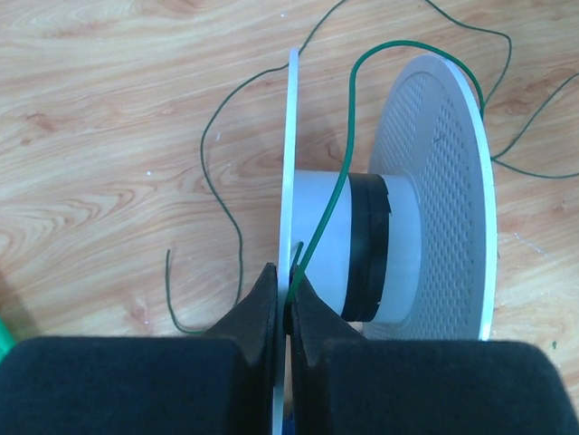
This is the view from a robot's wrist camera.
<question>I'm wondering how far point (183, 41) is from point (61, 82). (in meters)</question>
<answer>0.107 m.</answer>
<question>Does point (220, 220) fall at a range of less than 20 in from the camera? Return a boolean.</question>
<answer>True</answer>
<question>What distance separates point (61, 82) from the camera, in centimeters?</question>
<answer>32.4 cm.</answer>
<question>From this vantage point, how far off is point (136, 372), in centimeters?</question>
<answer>3.2 cm.</answer>
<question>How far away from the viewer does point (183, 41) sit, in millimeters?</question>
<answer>337 mm.</answer>
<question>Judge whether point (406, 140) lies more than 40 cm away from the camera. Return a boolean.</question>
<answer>False</answer>
